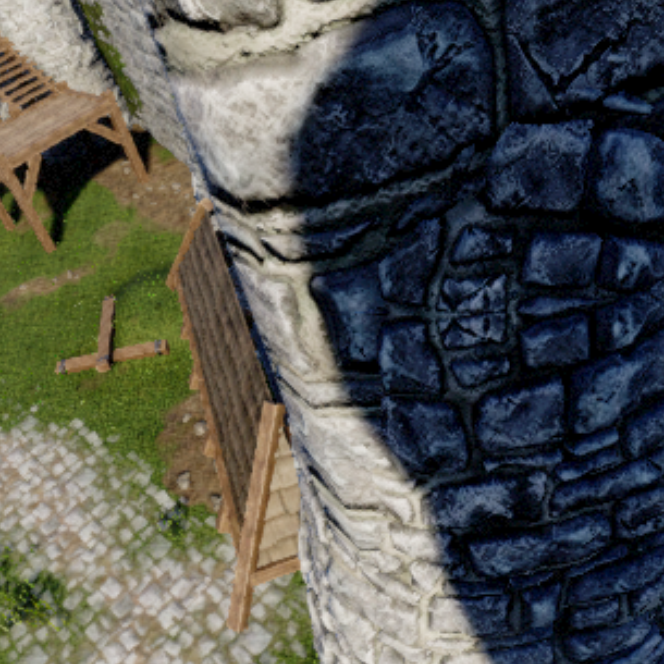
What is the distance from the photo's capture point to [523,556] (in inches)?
145

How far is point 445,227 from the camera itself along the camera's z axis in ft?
8.82

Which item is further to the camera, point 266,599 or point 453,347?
point 266,599

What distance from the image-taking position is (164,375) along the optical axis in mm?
16094

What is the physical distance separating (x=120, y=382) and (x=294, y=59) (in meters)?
15.0

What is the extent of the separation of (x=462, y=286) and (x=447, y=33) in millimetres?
912

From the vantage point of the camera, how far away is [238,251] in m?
2.88

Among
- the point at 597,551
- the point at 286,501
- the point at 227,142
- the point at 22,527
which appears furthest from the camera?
the point at 22,527

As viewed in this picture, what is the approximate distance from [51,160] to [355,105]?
26.3 m

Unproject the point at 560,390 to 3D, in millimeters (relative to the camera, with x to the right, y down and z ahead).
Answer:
(982, 266, 3129)

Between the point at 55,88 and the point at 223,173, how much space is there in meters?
23.3

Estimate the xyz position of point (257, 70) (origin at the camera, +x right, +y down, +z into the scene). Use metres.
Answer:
(-0.24, -0.81, 2.22)

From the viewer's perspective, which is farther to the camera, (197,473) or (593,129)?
(197,473)

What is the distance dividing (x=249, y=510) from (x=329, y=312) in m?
3.99

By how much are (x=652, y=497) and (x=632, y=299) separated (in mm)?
1288

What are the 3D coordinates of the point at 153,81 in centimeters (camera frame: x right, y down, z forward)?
(-559, -767, 2163)

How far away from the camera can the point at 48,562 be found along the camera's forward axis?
12.6 meters

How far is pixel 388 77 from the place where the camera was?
2.31m

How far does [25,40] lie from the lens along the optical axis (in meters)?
23.2

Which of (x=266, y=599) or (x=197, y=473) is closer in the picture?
(x=266, y=599)

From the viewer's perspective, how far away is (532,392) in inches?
123

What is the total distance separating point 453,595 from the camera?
157 inches

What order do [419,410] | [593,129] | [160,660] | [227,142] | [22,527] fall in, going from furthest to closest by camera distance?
1. [22,527]
2. [160,660]
3. [419,410]
4. [593,129]
5. [227,142]
